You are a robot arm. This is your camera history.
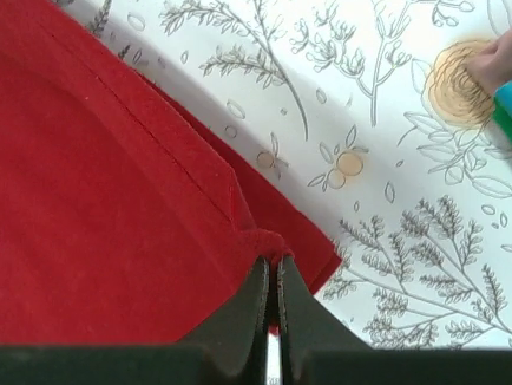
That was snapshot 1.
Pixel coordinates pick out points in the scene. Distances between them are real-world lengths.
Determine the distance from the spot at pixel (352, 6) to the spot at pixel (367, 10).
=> 0.3 inches
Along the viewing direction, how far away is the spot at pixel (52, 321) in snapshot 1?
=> 10.9 inches
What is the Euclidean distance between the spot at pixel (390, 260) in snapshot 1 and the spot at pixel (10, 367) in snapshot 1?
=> 8.6 inches
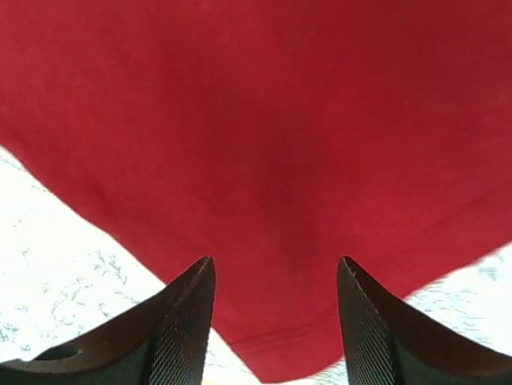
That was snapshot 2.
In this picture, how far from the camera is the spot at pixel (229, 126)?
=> 6.7 inches
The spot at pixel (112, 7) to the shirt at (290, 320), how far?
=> 5.9 inches
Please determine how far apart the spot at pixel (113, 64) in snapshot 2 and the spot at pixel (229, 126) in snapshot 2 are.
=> 1.8 inches
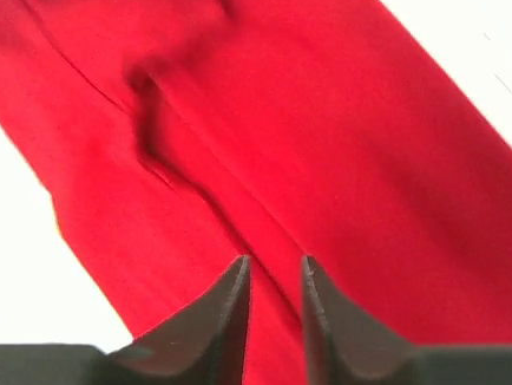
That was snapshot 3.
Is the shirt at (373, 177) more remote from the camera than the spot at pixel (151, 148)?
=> nope
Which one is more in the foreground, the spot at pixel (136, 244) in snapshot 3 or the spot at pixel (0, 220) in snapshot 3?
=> the spot at pixel (136, 244) in snapshot 3
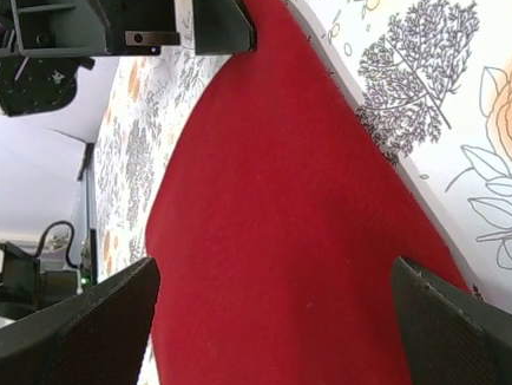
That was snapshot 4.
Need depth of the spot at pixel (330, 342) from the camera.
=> 6.7 inches
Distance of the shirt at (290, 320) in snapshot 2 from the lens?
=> 8.6 inches
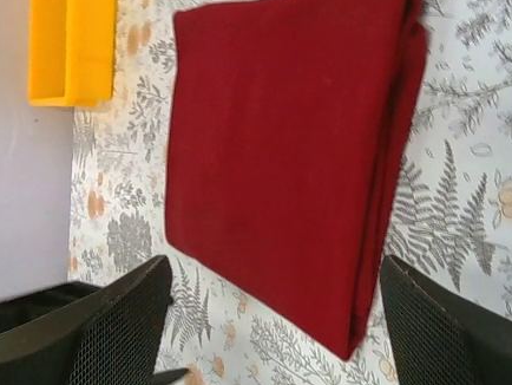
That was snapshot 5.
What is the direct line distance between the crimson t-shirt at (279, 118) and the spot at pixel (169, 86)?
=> 8.8 inches
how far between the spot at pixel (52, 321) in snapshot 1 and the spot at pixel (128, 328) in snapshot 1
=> 1.9 inches
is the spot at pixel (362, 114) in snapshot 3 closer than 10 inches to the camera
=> yep
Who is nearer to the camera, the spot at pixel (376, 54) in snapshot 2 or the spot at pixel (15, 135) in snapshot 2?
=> the spot at pixel (376, 54) in snapshot 2
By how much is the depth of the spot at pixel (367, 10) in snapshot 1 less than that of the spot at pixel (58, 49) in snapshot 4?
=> 1.4 inches
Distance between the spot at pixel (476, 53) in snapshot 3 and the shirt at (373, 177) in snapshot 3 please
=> 2.7 inches
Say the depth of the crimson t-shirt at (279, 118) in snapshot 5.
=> 12.6 inches
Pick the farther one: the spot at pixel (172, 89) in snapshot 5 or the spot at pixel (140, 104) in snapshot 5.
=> the spot at pixel (140, 104) in snapshot 5
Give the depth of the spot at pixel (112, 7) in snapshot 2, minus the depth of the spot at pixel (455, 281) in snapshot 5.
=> -3.2 inches
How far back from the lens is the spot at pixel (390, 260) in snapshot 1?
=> 9.1 inches
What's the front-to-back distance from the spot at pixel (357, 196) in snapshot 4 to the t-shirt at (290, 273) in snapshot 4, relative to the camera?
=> 1.0 inches
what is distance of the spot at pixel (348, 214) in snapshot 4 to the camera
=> 6.8 inches
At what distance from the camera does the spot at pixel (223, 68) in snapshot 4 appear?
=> 11.4 inches
